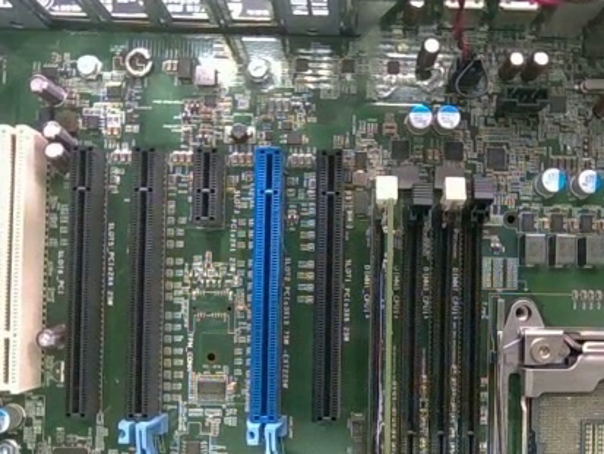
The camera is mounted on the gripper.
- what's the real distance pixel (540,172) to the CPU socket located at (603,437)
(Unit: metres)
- About 0.095 metres.
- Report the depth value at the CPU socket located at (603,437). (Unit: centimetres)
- About 18.3 centimetres.
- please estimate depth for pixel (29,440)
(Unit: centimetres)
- About 20.0 centimetres.
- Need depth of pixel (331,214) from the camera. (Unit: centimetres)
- About 20.0 centimetres.
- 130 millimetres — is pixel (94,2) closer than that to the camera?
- No.
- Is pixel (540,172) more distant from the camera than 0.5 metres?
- No.
